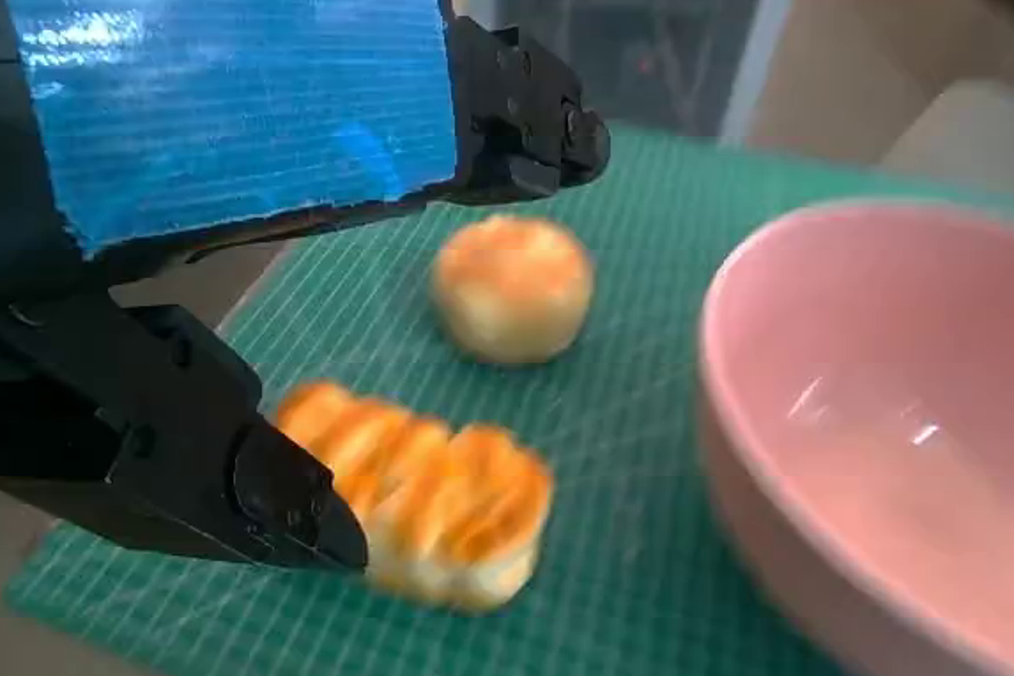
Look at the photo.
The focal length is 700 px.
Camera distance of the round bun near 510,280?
31.6 cm
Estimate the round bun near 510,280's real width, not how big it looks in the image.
7.6 cm
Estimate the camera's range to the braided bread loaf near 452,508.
23.6 cm
